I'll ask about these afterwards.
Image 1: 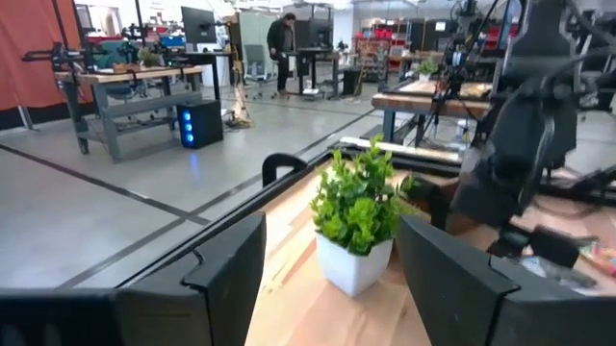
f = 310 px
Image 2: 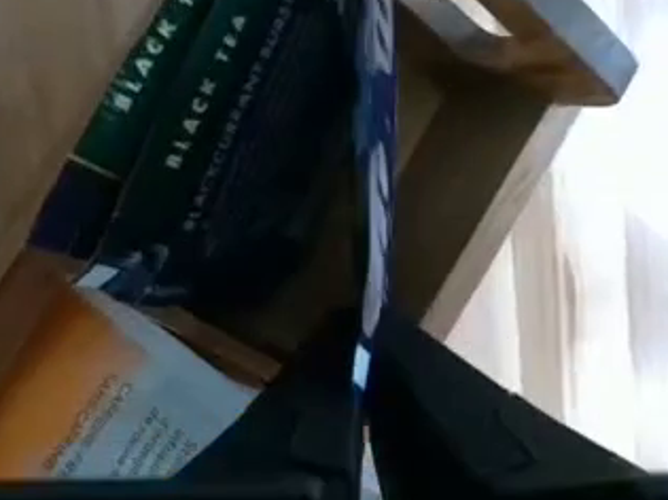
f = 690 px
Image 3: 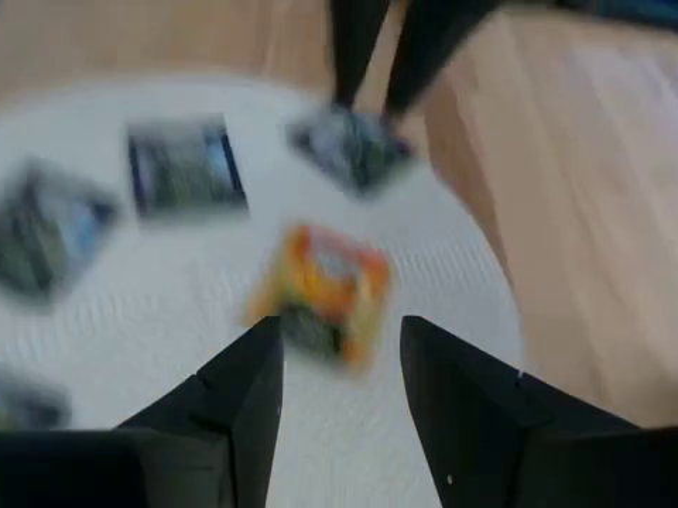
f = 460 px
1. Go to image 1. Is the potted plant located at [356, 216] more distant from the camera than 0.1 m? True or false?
True
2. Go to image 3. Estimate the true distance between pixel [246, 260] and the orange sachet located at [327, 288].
Roughly 0.05 m in a straight line.
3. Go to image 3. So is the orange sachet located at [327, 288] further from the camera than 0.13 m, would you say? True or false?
True
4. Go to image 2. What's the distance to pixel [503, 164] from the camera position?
Close to 0.13 m.
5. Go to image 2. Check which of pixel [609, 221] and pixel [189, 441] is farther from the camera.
Pixel [609, 221] is further.
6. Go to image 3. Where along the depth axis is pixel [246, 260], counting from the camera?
Pixel [246, 260] sits about 0.25 m away.
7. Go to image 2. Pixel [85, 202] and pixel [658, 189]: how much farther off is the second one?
Just about 0.12 m.
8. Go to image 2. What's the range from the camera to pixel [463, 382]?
0.08 m or so.
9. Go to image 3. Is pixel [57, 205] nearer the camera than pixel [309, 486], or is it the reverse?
It's pixel [309, 486].
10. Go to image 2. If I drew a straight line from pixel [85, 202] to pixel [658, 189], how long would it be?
Around 0.19 m.
